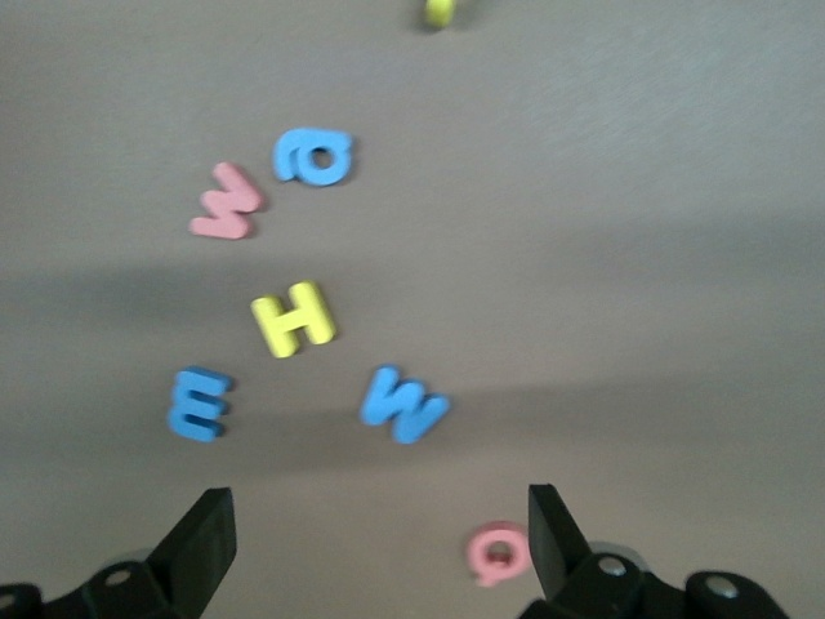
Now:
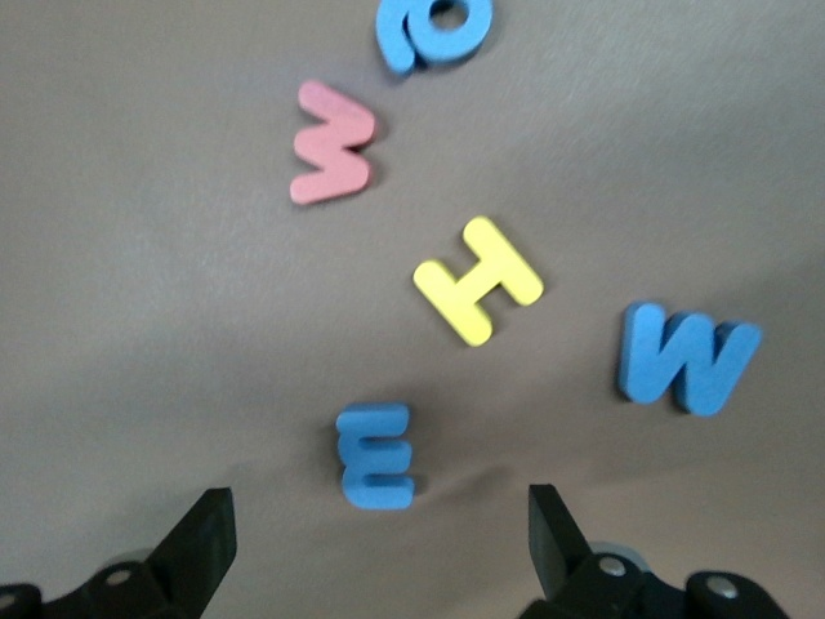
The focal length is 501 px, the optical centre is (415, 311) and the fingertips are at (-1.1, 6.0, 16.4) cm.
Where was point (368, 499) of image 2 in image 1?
[182, 429]
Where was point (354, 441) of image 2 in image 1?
[184, 390]
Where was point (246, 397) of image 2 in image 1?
[127, 337]
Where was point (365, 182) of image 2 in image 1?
[240, 236]
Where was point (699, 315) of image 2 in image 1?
[417, 383]
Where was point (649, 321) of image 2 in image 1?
[386, 377]
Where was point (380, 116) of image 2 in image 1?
[265, 199]
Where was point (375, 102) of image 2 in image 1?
[265, 188]
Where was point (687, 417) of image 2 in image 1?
[395, 441]
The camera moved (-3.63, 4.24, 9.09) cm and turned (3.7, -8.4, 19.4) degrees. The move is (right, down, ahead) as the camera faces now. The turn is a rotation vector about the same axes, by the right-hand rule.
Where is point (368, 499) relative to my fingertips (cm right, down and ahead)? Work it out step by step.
Match in image 1: (182, 429)
Lens distortion: small
Without the rotation = (182, 429) rotated by (-3.7, 8.4, -19.4) degrees = (316, 514)
Disparity in x = 316 - 368 = -52 px
Pixels from centre = 316 - 415 = -99 px
Depth = (focal length × move right - pixels from centre × move ahead) / disparity = (501 × (-3.63) - (-99) × 9.09) / (-52) = (-1818.63 - (-899.91)) / (-52) = -918.72 / (-52) = 17.7 cm
Right of the camera = (x - centre x) × depth / focal length = (368 - 415) × 17.7 / 501 = -1.7 cm
Down from the camera = (y - centre y) × depth / focal length = (499 - 311) × 17.7 / 501 = 6.6 cm
Offset = (right, down, depth) - fingertips = (-1.7, 6.6, 17.7) - (-1.1, 6.0, 16.4) = (-0.6, 0.6, 1.3) cm
Between the fingers? maybe
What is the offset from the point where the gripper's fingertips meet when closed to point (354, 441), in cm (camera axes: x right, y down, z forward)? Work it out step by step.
Match in image 1: (184, 390)
Lens distortion: small
Without the rotation = (184, 390) rotated by (-3.7, 8.4, -19.4) degrees = (306, 476)
Disparity in x = 306 - 354 = -48 px
Pixels from centre = 306 - 415 = -109 px
Depth = (focal length × move right - pixels from centre × move ahead) / disparity = (501 × (-3.63) - (-109) × 9.09) / (-48) = (-1818.63 - (-990.81)) / (-48) = -827.82 / (-48) = 17.2 cm
Right of the camera = (x - centre x) × depth / focal length = (354 - 415) × 17.2 / 501 = -2.1 cm
Down from the camera = (y - centre y) × depth / focal length = (441 - 311) × 17.2 / 501 = 4.5 cm
Offset = (right, down, depth) - fingertips = (-2.1, 4.5, 17.2) - (-1.1, 6.0, 16.4) = (-1.0, -1.5, 0.8) cm
Between the fingers? maybe
